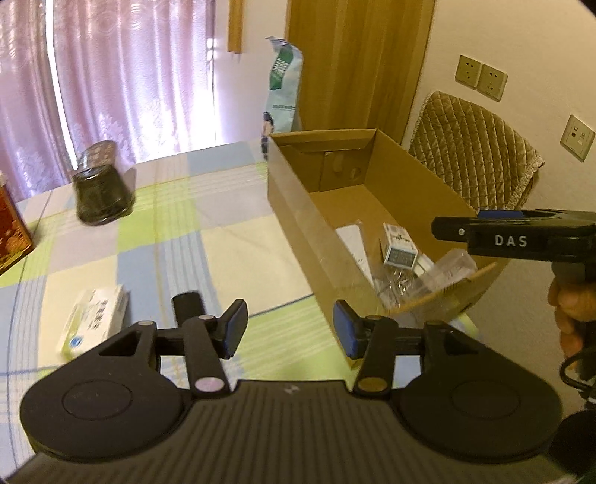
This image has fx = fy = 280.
Between pixel 301,235 and pixel 260,131, which is further from where the shot was taken? Tell me briefly.
Comparing pixel 301,235 and pixel 260,131, the more distant object is pixel 260,131.
Can you tell me whether pixel 386,377 or pixel 381,62 is closer to the camera? Tell me briefly.
Comparing pixel 386,377 with pixel 381,62, the nearer to the camera is pixel 386,377.
If I'm looking through this camera, how far away is pixel 285,314? Tell me briefly.
From the viewpoint of this photo, pixel 285,314 is 34.0 centimetres away.
In this image, is pixel 175,150 over 300 centimetres away from the camera? (yes/no)
no
Please verify whether the lens is less than 20 centimetres from pixel 275,286. (yes/no)
no
